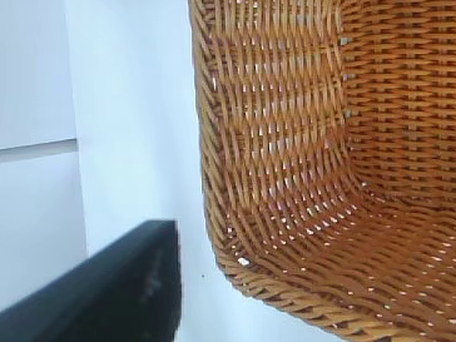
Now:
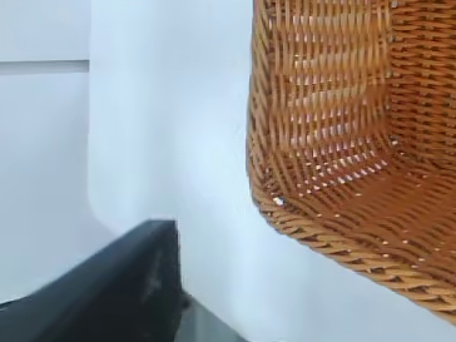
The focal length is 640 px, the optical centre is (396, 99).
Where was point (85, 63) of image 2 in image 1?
[73, 142]
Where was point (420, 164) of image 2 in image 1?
[389, 204]
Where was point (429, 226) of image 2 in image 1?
[395, 269]
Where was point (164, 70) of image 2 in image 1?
[144, 139]
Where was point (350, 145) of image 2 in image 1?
[316, 193]
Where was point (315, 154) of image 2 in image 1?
[279, 207]
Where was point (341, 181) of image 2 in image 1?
[309, 231]
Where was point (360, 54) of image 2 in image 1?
[314, 97]
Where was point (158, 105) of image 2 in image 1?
[142, 175]
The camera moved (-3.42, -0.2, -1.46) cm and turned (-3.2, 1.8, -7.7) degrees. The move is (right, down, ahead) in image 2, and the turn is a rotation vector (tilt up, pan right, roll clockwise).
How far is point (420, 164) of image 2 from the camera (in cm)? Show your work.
Same point in image 1: (389, 204)
Lens distortion: small
Corrected for the turn = (389, 204) rotated by (3.2, -1.8, 7.7) degrees = (358, 165)
Disparity in x = 358 - 420 = -62 px
Pixels from centre = 358 - 396 = -38 px
Depth = (focal length * move right - pixels from centre * move ahead) / disparity = (640 * (-3.42) - (-38) * (-1.46)) / (-62) = (-2188.8 - 55.48) / (-62) = -2244.28 / (-62) = 36.2 cm
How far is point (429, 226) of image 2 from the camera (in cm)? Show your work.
Same point in image 1: (395, 269)
Lens distortion: small
Corrected for the turn = (395, 269) rotated by (3.2, -1.8, 7.7) degrees = (355, 229)
Disparity in x = 355 - 429 = -74 px
Pixels from centre = 355 - 396 = -41 px
Depth = (focal length * move right - pixels from centre * move ahead) / disparity = (640 * (-3.42) - (-41) * (-1.46)) / (-74) = (-2188.8 - 59.86) / (-74) = -2248.66 / (-74) = 30.4 cm
